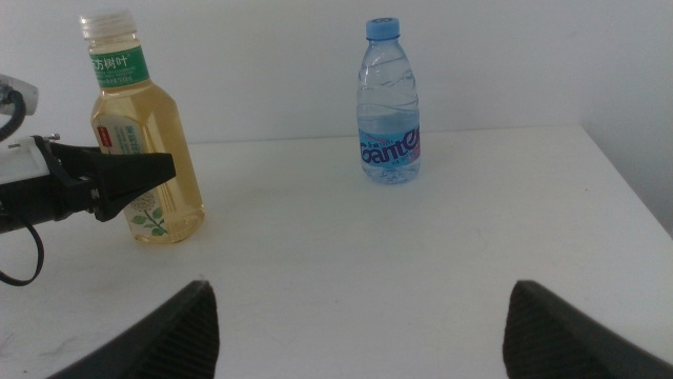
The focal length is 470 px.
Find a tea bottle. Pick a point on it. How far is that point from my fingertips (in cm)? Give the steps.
Where the fingertips would meet: at (362, 315), depth ≈ 11.9 cm
Tea bottle: at (142, 148), depth ≈ 39.9 cm
Forward = object depth - fingertip depth = 39.9 - 11.9 = 28.0 cm
Right of the fingertips ≈ -16.9 cm
Down from the fingertips ≈ -6.5 cm
Distance = √(forward² + right² + down²) = √(28.0² + (-16.9)² + (-6.5)²) = 33.3 cm
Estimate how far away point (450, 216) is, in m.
0.45
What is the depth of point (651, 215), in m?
0.43
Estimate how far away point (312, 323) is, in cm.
34.6
